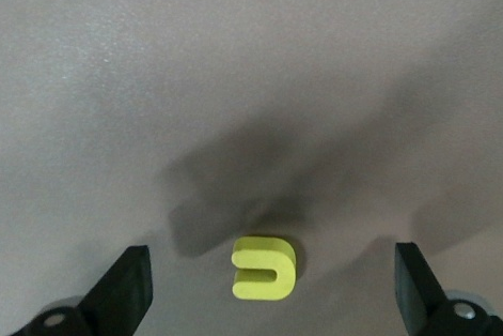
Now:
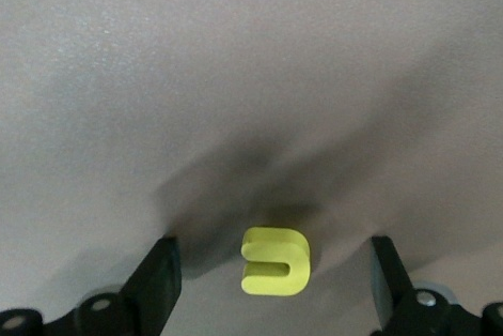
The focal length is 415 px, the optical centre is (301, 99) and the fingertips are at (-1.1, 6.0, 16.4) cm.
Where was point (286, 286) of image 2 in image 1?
[275, 290]
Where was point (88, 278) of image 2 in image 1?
[83, 273]
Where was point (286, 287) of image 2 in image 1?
[275, 291]
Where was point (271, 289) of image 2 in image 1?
[260, 294]
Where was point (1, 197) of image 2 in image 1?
[11, 211]
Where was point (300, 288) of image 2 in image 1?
[287, 292]
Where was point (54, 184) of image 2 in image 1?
[59, 198]
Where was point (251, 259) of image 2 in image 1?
[241, 266]
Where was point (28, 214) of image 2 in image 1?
[35, 227]
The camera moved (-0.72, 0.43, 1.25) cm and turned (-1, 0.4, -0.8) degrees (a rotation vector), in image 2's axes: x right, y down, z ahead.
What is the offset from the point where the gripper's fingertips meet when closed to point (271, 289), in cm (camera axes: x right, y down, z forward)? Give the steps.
Same point in image 1: (260, 294)
Lens distortion: small
Corrected for the turn = (260, 294) rotated by (1, -0.4, 0.8) degrees = (255, 285)
Shift in x = 255 - 271 = -16 px
Pixels from centre = 255 - 301 = -46 px
Depth = (focal length * move right - pixels from centre * move ahead) / shift = (415 * (-0.72) - (-46) * 1.25) / (-16) = (-298.8 - (-57.5)) / (-16) = -241.3 / (-16) = 15.1 cm
Right of the camera = (x - centre x) * depth / focal length = (271 - 301) * 15.1 / 415 = -1.1 cm
Down from the camera = (y - centre y) * depth / focal length = (289 - 99) * 15.1 / 415 = 6.9 cm
From the fingertips = (right, down, depth) - fingertips = (-1.1, 6.9, 15.1) - (-1.1, 6.0, 16.4) = (0.0, 0.9, -1.3) cm
Between the fingers? yes
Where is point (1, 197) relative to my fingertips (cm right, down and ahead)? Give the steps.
Same point in image 1: (11, 211)
Lens distortion: small
Corrected for the turn = (11, 211) rotated by (1, -0.4, 0.8) degrees = (6, 200)
Shift in x = 6 - 1 = 5 px, too small to triangulate
Depth by eye ~ 14.6 cm
Right of the camera ~ -10.7 cm
Down from the camera ~ 3.5 cm
From the fingertips = (right, down, depth) - fingertips = (-10.7, 3.5, 14.6) - (-1.1, 6.0, 16.4) = (-9.6, -2.5, -1.8) cm
Between the fingers? no
